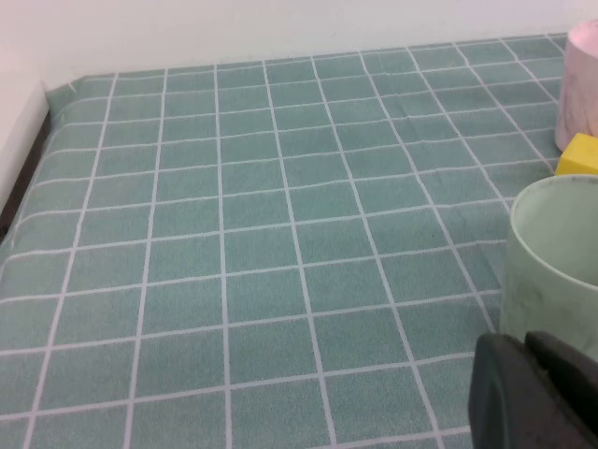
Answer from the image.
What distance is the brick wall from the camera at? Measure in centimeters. I'd need a view that shows the brick wall, and this one doesn't.
What's the straight distance from the spot at pixel (408,94) over to the spot at pixel (132,323)? Measure in centimeters. Approx. 33.2 centimeters.
Tell me whether the spot at pixel (357,172) is closer to the camera than the green cup. Return a boolean. False
Estimate how far from the lens the spot at pixel (120,285) is. Measure in centimeters. Approx. 35.3 centimeters.
